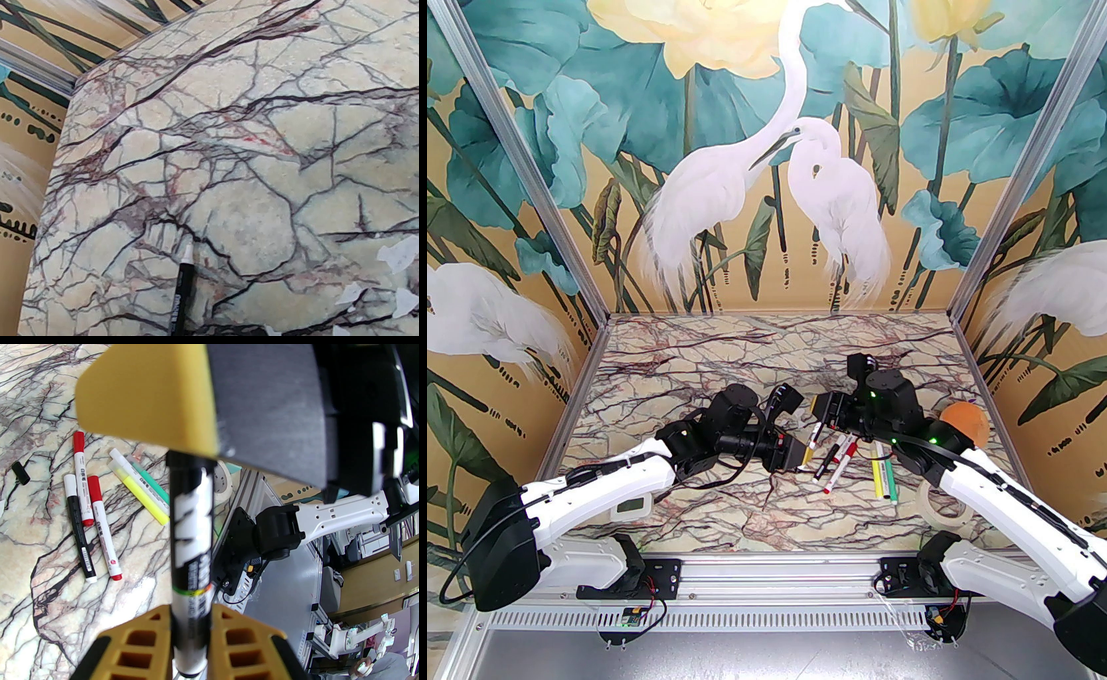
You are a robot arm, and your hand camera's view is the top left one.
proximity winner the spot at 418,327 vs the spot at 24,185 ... the spot at 418,327
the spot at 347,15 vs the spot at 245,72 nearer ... the spot at 347,15
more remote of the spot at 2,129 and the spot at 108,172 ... the spot at 2,129
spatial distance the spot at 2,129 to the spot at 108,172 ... 30.7 centimetres
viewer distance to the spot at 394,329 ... 26.7 centimetres
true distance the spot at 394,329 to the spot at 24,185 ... 69.8 centimetres
